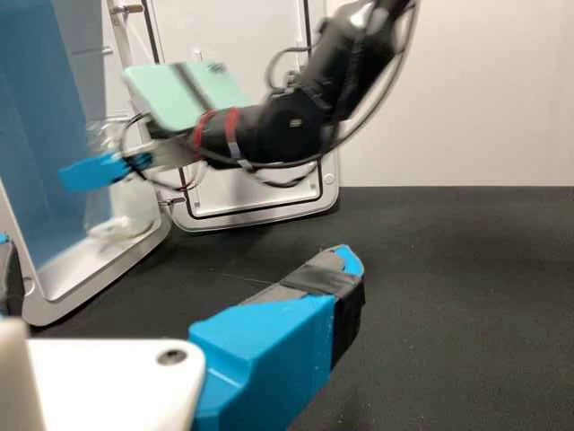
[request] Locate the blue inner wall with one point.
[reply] column 36, row 135
